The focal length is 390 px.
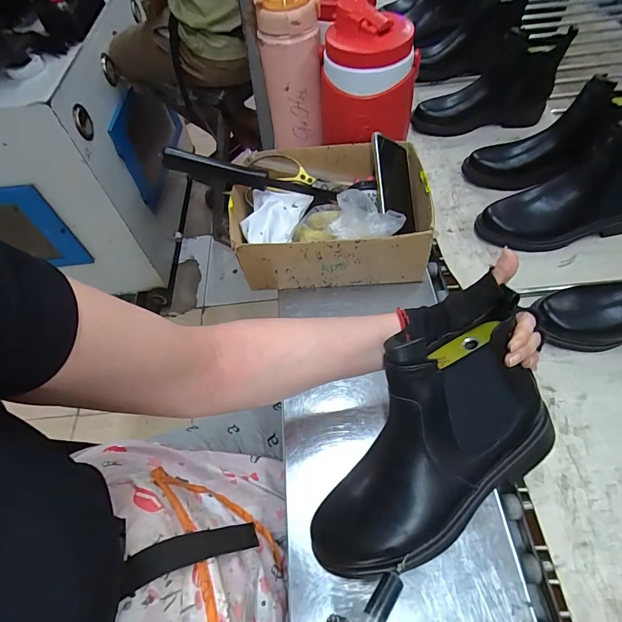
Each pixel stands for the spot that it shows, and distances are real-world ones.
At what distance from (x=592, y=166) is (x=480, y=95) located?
0.285 m

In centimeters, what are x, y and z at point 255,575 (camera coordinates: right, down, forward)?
(-5.3, 25.2, 36.8)

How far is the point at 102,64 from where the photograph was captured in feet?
3.742

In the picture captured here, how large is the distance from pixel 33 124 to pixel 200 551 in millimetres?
1047

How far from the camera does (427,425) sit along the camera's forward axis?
337 mm

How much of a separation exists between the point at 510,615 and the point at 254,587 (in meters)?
0.240

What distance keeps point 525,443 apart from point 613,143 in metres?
0.451

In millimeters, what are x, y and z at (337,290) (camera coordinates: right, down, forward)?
(40, -32, 590)

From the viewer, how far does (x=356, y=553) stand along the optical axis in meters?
0.351

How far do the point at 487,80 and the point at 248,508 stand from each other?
81.1 centimetres

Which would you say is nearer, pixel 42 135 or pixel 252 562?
pixel 252 562

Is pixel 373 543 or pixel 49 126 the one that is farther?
pixel 49 126

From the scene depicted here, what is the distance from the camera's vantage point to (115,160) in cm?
119.0

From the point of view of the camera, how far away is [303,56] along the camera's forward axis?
0.551 m

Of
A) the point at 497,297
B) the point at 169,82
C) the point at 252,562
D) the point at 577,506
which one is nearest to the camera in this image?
the point at 497,297

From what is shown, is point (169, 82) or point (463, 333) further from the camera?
point (169, 82)

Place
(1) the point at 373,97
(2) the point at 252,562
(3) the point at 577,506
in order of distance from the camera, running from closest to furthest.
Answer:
1. (2) the point at 252,562
2. (3) the point at 577,506
3. (1) the point at 373,97

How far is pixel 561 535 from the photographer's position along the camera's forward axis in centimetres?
41.3

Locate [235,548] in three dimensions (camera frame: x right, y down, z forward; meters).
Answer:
(-0.070, 0.220, 0.359)

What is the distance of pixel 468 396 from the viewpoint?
13.20 inches

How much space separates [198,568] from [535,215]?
648mm

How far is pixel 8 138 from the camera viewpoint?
3.071ft

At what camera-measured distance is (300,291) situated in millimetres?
591
